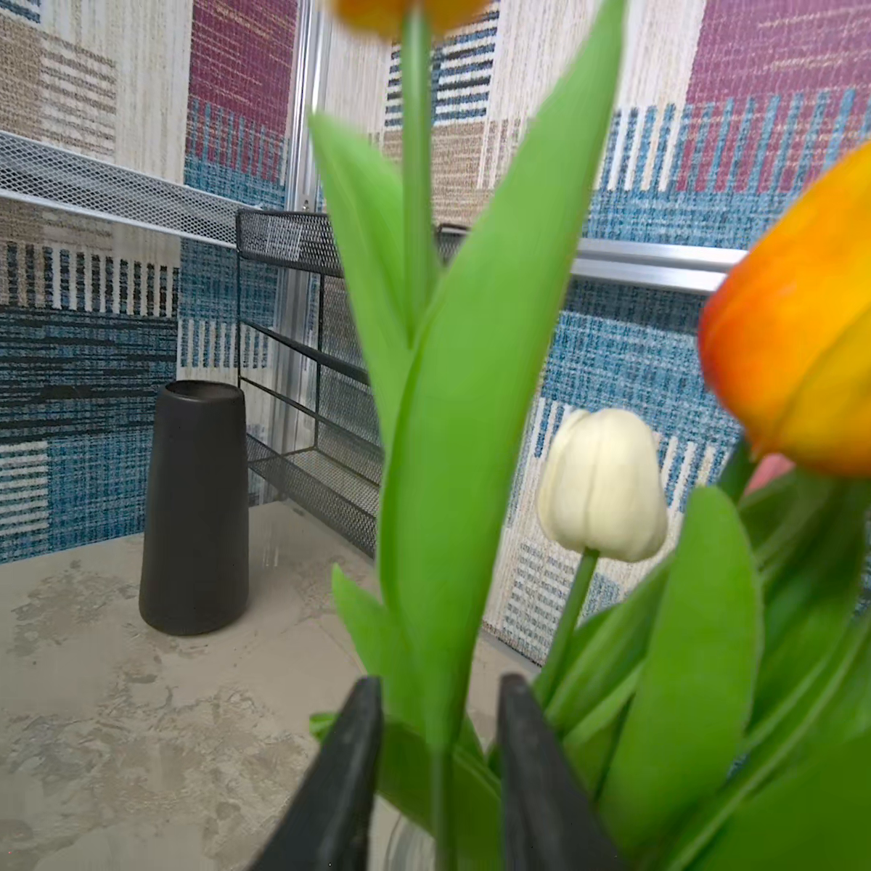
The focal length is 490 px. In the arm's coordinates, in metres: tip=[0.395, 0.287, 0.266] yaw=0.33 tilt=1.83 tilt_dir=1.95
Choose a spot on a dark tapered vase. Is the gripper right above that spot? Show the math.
Dark tapered vase: at (197, 512)
Going straight down, the gripper lands: below the image
Error right in the image ≈ -0.193 m
Error up in the image ≈ 0.332 m
Image right, in the arm's axes = (cos(yaw), sin(yaw)) = (cos(0.33), sin(0.33)) = (0.946, 0.324)
Image up, in the arm's axes = (-sin(yaw), cos(yaw)) = (-0.324, 0.946)
Move = error right · image right + error up · image up = -0.193 · (0.946, 0.324) + 0.332 · (-0.324, 0.946) = (-0.290, 0.252) m
Target = tip + move = (0.395, 0.287) + (-0.290, 0.252) = (0.105, 0.539) m
Distance to move = √((-0.290)² + 0.252²) = 0.384 m
Lined up (within 0.02 m)? 0.384 ≥ 0.02, so no
